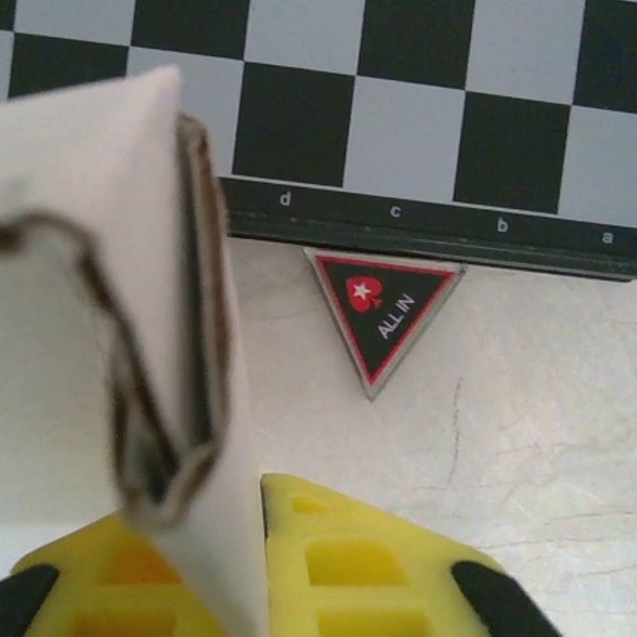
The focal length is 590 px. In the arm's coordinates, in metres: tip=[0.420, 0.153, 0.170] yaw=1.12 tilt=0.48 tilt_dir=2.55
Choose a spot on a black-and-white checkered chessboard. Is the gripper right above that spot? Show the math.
Black-and-white checkered chessboard: pixel (370, 73)
Where the gripper would land: (229, 389)
Gap right in the picture ≈ 0.051 m
Gap up in the picture ≈ 0.110 m
Picture right, in the arm's axes = (cos(yaw), sin(yaw)) = (cos(1.12), sin(1.12)) = (0.436, 0.900)
Picture up, in the arm's axes = (-sin(yaw), cos(yaw)) = (-0.900, 0.436)
Move = gap right * picture right + gap up * picture up = 0.051 * (0.436, 0.900) + 0.110 * (-0.900, 0.436) = (-0.077, 0.094) m
Goal = tip + move = (0.420, 0.153) + (-0.077, 0.094) = (0.343, 0.247) m
Distance to move = sqrt((-0.077)^2 + 0.094^2) = 0.122 m
Lined up (within 0.02 m)? 0.122 >= 0.02, so no
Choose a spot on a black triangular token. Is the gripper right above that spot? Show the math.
Black triangular token: pixel (385, 314)
Where the gripper would land: (229, 389)
Gap right in the picture ≈ 0.066 m
Gap up in the picture ≈ 0.024 m
Picture right, in the arm's axes = (cos(yaw), sin(yaw)) = (cos(1.12), sin(1.12)) = (0.436, 0.900)
Picture up, in the arm's axes = (-sin(yaw), cos(yaw)) = (-0.900, 0.436)
Move = gap right * picture right + gap up * picture up = 0.066 * (0.436, 0.900) + 0.024 * (-0.900, 0.436) = (0.007, 0.070) m
Goal = tip + move = (0.420, 0.153) + (0.007, 0.070) = (0.427, 0.223) m
Distance to move = sqrt(0.007^2 + 0.070^2) = 0.070 m
Lined up (within 0.02 m)? 0.070 >= 0.02, so no
